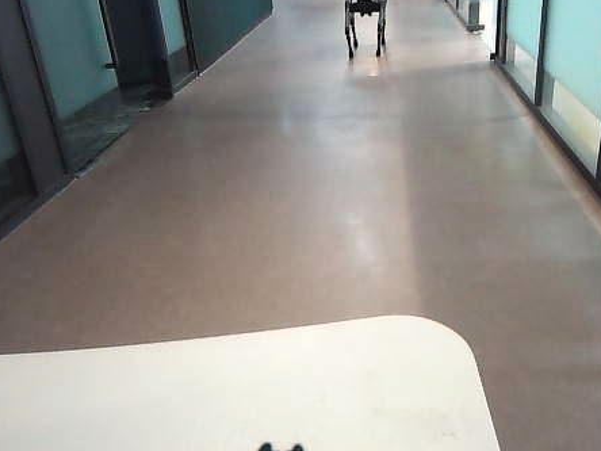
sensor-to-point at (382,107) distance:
10.5 feet
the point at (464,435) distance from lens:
1.0 feet
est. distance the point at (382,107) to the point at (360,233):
4.5 feet
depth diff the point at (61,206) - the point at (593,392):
4.0 feet
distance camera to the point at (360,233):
6.6 feet
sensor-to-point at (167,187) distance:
8.3 feet
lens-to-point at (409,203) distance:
7.2 feet
